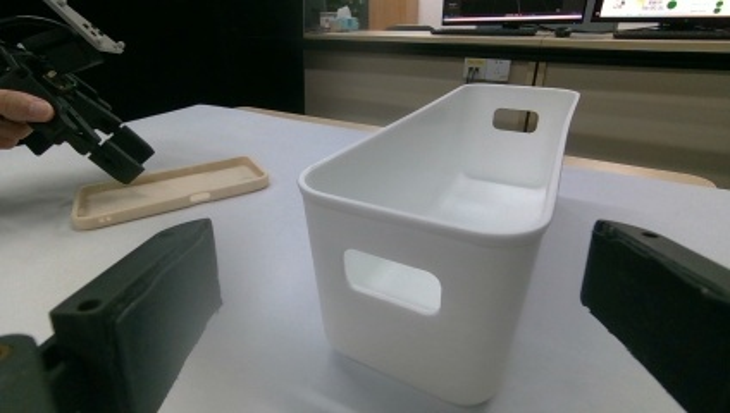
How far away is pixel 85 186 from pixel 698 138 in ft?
5.346

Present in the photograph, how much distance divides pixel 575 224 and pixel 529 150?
8.3 cm

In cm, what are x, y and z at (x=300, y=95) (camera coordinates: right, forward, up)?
(-25.6, 149.9, 44.1)

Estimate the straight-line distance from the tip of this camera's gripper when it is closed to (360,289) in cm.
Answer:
5.6

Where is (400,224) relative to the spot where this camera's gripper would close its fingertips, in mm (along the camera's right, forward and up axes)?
(4, 17, 0)

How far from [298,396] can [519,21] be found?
182.8 cm

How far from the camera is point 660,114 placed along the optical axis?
124.3cm

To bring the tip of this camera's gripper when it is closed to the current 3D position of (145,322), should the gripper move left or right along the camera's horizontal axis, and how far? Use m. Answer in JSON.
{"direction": "left", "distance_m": 0.045}

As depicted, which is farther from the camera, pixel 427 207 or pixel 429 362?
pixel 427 207

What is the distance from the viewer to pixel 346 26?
1942mm

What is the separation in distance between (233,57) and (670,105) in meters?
1.622

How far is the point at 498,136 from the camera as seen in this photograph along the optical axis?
14.28 inches

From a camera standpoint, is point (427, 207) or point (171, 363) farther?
point (427, 207)

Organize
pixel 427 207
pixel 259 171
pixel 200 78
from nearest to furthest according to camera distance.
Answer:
pixel 427 207 < pixel 259 171 < pixel 200 78

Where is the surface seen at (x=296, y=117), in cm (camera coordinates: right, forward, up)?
(-12.5, 69.5, 16.3)

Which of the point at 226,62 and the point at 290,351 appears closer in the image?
the point at 290,351

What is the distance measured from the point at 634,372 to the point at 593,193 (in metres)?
0.217

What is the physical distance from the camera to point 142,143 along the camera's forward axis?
0.390 meters

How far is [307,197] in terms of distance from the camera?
0.148 m

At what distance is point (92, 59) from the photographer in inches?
13.82

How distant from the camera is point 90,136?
32.4 centimetres

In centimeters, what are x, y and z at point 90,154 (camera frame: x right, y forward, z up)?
(-24.8, 33.6, 4.7)

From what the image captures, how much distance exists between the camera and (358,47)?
1295mm

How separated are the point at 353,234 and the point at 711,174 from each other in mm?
1605

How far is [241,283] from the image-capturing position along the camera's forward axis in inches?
9.72

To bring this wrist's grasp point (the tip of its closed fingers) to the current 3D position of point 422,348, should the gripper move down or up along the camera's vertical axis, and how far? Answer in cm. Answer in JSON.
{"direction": "down", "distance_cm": 5.3}

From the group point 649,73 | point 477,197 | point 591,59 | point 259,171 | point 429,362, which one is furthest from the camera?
point 649,73
